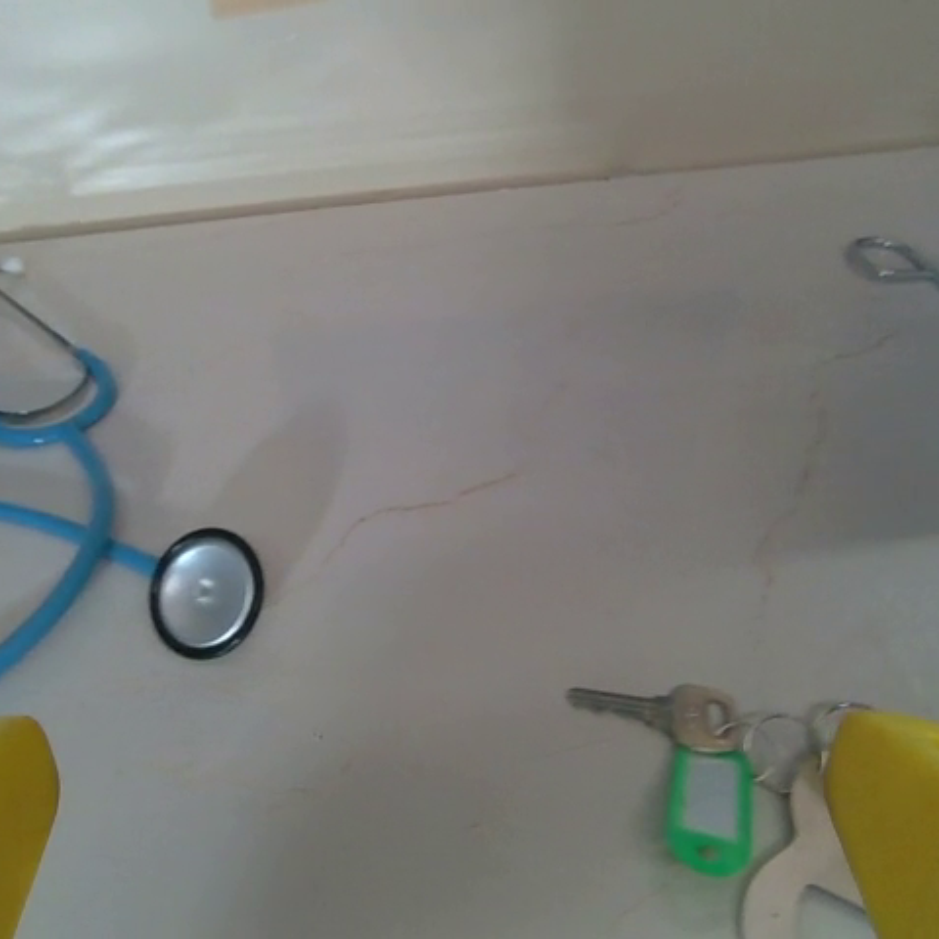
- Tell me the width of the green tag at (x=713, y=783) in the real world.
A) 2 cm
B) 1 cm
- A) 2 cm
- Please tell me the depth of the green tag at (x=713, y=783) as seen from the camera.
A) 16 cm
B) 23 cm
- B) 23 cm
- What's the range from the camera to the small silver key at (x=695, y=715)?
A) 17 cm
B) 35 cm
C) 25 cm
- C) 25 cm
